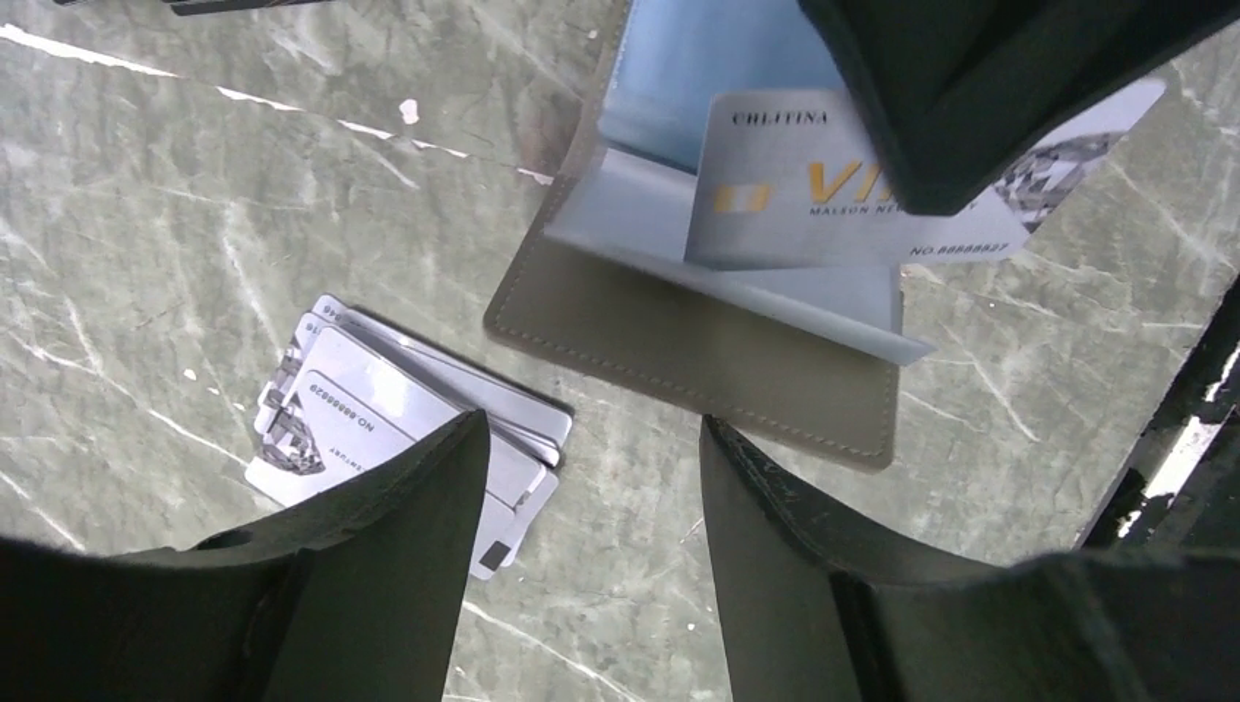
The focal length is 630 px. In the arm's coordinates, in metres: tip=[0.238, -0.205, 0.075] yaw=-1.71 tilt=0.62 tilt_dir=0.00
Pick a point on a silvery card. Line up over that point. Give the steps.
Silvery card: at (794, 204)
Spot straight below the gripper: (620, 353)
Error right in the picture: about 0.043 m
Error up in the picture: about 0.052 m
Picture right, in the arm's axes = (cos(yaw), sin(yaw)) = (cos(-1.71), sin(-1.71)) = (-0.139, -0.990)
Picture up, in the arm's axes = (-sin(yaw), cos(yaw)) = (0.990, -0.139)
Move = error right * picture right + error up * picture up = 0.043 * (-0.139, -0.990) + 0.052 * (0.990, -0.139) = (0.046, -0.050) m
Target = tip + move = (0.238, -0.205) + (0.046, -0.050) = (0.284, -0.255) m
Length of the move = sqrt(0.046^2 + (-0.050)^2) = 0.068 m
Lined up before the move (within 0.02 m)? 0.068 >= 0.02, so no
